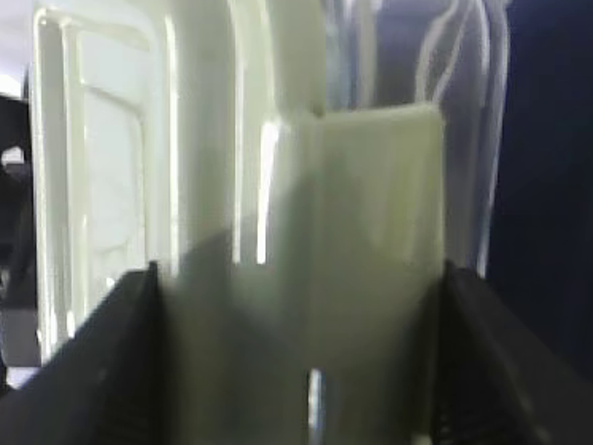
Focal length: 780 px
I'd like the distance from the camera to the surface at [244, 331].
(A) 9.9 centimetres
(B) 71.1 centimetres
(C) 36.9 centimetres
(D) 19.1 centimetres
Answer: A
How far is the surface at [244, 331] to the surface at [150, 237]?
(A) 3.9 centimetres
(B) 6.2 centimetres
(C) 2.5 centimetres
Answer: C
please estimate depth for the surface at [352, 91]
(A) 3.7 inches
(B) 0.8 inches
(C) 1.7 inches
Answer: A
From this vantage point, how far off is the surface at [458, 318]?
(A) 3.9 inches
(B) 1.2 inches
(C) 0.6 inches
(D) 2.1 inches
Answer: A
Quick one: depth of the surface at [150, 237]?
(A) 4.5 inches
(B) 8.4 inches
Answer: A
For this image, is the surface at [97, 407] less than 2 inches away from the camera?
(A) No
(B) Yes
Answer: A
